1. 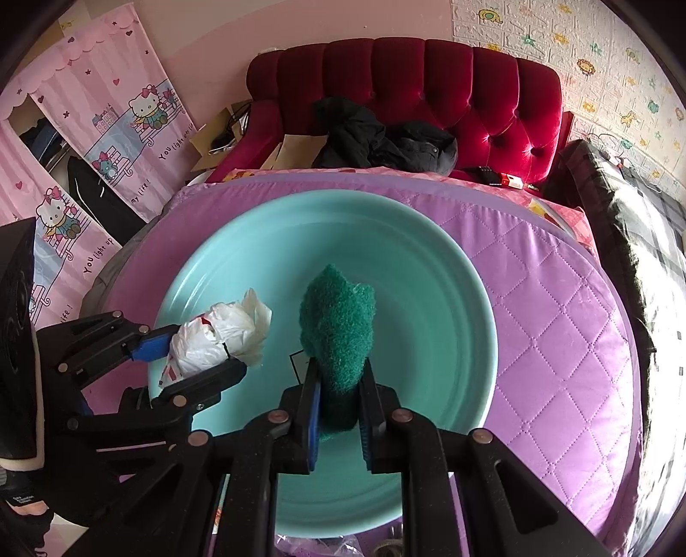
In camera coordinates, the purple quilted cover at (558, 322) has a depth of 0.21 metres.
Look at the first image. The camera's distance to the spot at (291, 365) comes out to 0.26 metres.
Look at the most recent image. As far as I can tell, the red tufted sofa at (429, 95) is 0.68 metres from the camera.
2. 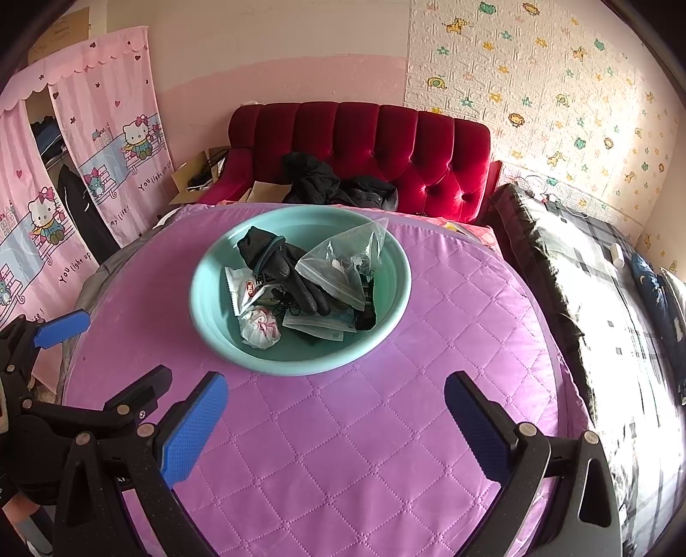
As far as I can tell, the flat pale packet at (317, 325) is 0.33 metres from the camera.
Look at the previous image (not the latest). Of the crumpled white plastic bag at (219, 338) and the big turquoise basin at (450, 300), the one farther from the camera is the big turquoise basin.
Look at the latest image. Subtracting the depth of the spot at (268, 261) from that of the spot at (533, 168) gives 0.69 metres.
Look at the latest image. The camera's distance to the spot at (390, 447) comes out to 0.26 metres.
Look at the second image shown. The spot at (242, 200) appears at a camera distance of 1.08 metres.
